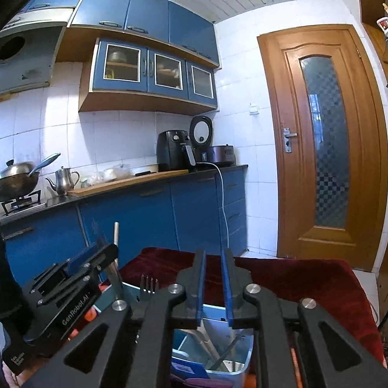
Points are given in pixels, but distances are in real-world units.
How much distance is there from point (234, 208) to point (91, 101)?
49.43 inches

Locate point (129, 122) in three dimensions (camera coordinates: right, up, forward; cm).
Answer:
(-49.5, 54.4, 125.1)

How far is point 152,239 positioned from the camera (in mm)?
862

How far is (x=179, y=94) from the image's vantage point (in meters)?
1.179

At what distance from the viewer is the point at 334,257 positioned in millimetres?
1019

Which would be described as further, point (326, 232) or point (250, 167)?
point (250, 167)

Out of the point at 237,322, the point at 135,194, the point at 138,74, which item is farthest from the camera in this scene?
the point at 138,74

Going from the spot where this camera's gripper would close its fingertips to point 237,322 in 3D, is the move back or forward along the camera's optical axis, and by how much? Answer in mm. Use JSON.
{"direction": "back", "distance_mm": 65}

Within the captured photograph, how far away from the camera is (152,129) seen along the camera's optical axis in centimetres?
139.9

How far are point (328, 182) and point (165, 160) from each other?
3.708ft

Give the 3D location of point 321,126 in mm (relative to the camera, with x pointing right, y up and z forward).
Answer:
(849, 481, 967)

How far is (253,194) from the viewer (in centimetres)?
147.1

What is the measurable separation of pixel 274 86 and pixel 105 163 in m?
1.344

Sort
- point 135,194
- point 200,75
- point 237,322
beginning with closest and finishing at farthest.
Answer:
point 237,322, point 135,194, point 200,75

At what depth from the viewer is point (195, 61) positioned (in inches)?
49.25

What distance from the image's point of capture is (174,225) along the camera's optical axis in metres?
0.959

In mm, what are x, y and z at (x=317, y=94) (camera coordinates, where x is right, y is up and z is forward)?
(833, 717, 920)

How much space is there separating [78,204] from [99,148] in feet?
2.113

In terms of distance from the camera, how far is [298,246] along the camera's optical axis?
4.005 ft

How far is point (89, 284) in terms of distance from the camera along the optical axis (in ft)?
0.369

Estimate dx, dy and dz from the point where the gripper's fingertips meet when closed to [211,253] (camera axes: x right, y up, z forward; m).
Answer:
(0.103, -0.360, 1.083)

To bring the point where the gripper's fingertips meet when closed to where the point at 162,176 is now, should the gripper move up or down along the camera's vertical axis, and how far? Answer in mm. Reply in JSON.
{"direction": "up", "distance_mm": 129}

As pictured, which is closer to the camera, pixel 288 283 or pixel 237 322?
pixel 237 322

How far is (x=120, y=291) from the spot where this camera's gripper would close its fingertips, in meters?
0.176

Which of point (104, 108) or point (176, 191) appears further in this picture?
point (104, 108)

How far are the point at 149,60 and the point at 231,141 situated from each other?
947 millimetres

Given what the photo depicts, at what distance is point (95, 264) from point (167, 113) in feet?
5.076
